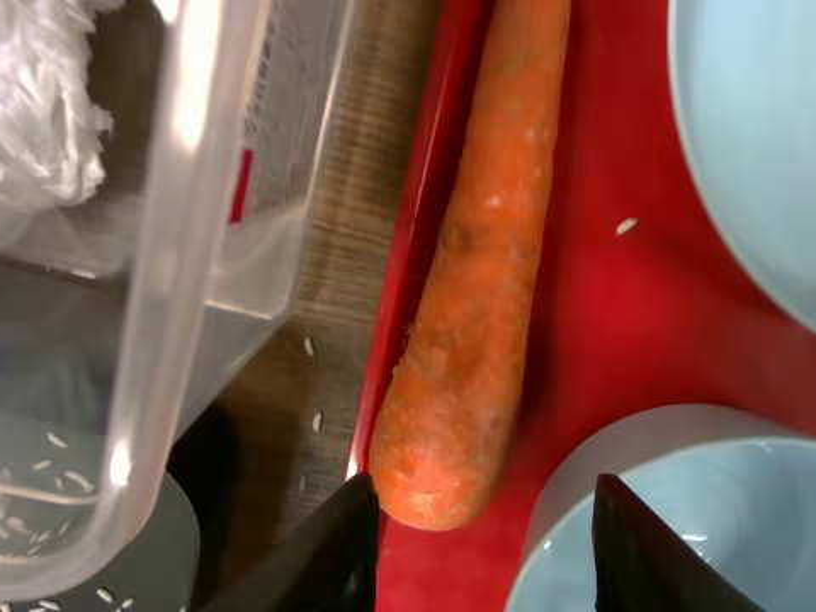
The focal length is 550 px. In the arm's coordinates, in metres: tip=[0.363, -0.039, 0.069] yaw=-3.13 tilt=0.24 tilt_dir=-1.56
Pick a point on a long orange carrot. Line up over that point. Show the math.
Long orange carrot: pixel (446, 422)
Spot straight below the gripper: (486, 409)
Gap right in the image: about -0.010 m
Gap up in the image: about -0.004 m
Image right, in the arm's axes = (cos(yaw), sin(yaw)) = (cos(-3.13), sin(-3.13)) = (-1.000, -0.012)
Image up, in the arm's axes = (-sin(yaw), cos(yaw)) = (0.012, -1.000)
Move = gap right * image right + gap up * image up = -0.010 * (-1.000, -0.012) + (-0.004) * (0.012, -1.000) = (0.010, 0.004) m
Target = tip + move = (0.363, -0.039) + (0.010, 0.004) = (0.373, -0.035) m
Length of the move = sqrt(0.010^2 + 0.004^2) = 0.011 m
Lined up before moving (within 0.02 m)? 0.011 < 0.02, so yes
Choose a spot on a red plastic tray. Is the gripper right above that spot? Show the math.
Red plastic tray: pixel (657, 330)
Spot straight below the gripper: (486, 409)
Gap right in the image: about 0.051 m
Gap up in the image: about 0.011 m
Image right, in the arm's axes = (cos(yaw), sin(yaw)) = (cos(-3.13), sin(-3.13)) = (-1.000, -0.012)
Image up, in the arm's axes = (-sin(yaw), cos(yaw)) = (0.012, -1.000)
Move = gap right * image right + gap up * image up = 0.051 * (-1.000, -0.012) + 0.011 * (0.012, -1.000) = (-0.051, -0.012) m
Target = tip + move = (0.363, -0.039) + (-0.051, -0.012) = (0.312, -0.051) m
Length of the move = sqrt((-0.051)^2 + (-0.012)^2) = 0.052 m
Lined up (within 0.02 m)? 0.052 >= 0.02, so no
